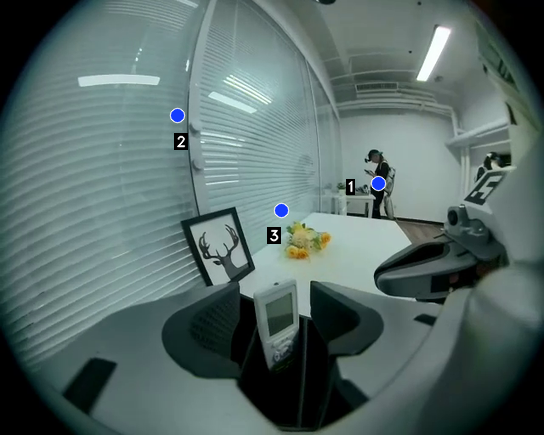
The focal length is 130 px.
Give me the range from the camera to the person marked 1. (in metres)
1.630m
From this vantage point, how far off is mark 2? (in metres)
0.222m
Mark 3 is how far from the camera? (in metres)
0.636m
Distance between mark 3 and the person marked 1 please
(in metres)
1.950m
